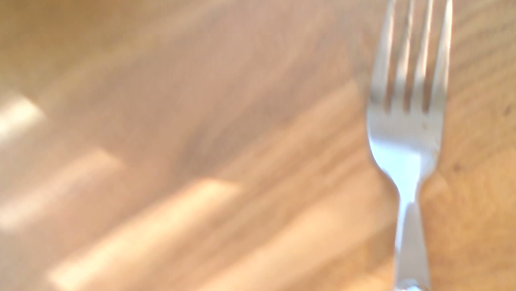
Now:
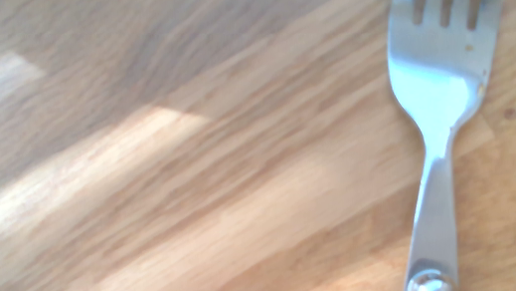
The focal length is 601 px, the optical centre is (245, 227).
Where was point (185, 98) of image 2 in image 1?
[227, 173]
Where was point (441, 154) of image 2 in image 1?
[412, 200]
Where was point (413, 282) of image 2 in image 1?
[397, 288]
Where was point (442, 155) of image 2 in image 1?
[413, 201]
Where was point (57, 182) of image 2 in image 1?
[136, 237]
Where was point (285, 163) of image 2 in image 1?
[299, 213]
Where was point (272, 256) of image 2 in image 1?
[295, 280]
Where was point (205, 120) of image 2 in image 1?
[242, 189]
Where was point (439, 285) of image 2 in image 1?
[417, 290]
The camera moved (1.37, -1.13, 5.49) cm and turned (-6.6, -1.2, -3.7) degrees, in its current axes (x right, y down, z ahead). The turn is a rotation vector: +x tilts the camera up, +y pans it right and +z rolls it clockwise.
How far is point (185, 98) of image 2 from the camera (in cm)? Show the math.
In image 1: (227, 173)
Lens distortion: small
Corrected for the turn = (227, 173) rotated by (6.6, 1.2, 3.7) degrees = (245, 102)
Disparity in x = 245 - 185 = 60 px
Pixels from centre = 245 - 245 = 0 px
Depth = (focal length × move right - pixels from centre × move ahead) / disparity = (601 × 1.37 - 0 × 5.49) / 60 = (823.37 - 0) / 60 = 823.37 / 60 = 13.7 cm
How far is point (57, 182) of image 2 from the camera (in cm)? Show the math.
In image 1: (136, 237)
Lens distortion: small
Corrected for the turn = (136, 237) rotated by (6.6, 1.2, 3.7) degrees = (150, 161)
Disparity in x = 150 - 57 = 93 px
Pixels from centre = 150 - 245 = -95 px
Depth = (focal length × move right - pixels from centre × move ahead) / disparity = (601 × 1.37 - (-95) × 5.49) / 93 = (823.37 - (-521.55)) / 93 = 1344.92 / 93 = 14.5 cm
